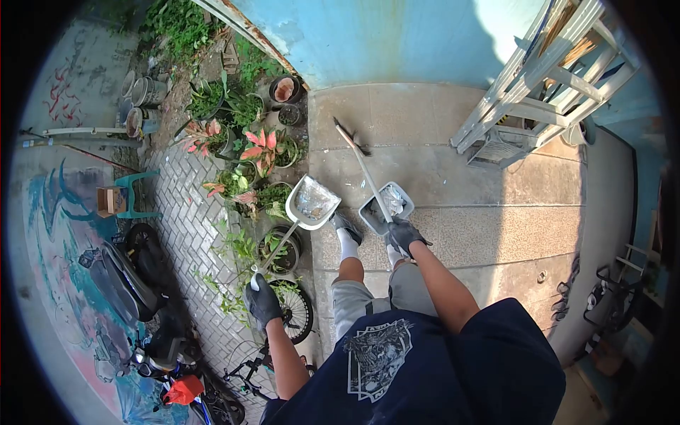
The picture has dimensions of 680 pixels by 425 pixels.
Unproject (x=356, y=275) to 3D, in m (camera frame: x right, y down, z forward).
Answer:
(0.064, 0.258, 0.916)

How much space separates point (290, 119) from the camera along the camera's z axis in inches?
51.56

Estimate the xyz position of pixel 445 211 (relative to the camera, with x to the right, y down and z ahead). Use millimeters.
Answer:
(638, -22, 1239)

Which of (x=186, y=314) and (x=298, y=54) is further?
(x=186, y=314)

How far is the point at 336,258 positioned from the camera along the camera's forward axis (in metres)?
1.400

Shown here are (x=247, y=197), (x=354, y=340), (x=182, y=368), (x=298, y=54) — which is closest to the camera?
(x=354, y=340)

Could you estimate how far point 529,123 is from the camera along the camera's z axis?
3.039ft

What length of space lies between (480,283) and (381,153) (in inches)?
44.67

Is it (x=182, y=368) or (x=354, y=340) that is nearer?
(x=354, y=340)

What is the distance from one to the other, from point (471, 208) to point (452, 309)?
104.2 centimetres

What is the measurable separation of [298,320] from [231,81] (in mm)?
2100

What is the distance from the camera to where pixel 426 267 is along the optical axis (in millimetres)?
488

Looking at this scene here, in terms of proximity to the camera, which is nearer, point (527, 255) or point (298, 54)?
point (298, 54)

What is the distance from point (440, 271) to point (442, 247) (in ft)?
3.058

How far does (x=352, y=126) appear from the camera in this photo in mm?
1283

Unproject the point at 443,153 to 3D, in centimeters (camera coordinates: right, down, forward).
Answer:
(61.5, -37.4, 118.1)

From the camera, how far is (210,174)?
5.185ft

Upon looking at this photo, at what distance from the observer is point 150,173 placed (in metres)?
1.750

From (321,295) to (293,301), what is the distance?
25.2cm

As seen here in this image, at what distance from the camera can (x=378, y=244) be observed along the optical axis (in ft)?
4.468

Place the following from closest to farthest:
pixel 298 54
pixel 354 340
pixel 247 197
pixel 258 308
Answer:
1. pixel 354 340
2. pixel 258 308
3. pixel 298 54
4. pixel 247 197

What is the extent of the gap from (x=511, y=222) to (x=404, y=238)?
114.9 centimetres

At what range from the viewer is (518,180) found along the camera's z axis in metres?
1.092
